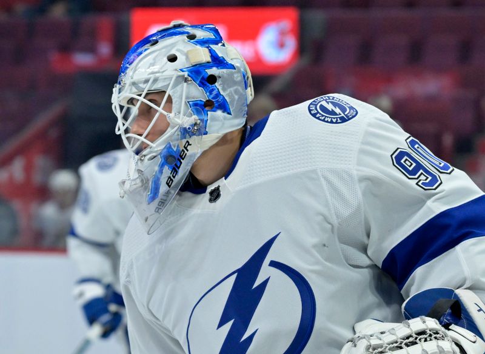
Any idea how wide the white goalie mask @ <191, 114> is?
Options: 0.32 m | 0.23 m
0.23 m
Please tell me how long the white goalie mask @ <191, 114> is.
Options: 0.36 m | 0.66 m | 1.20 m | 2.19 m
0.36 m
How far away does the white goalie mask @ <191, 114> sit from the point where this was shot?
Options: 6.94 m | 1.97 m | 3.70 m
1.97 m
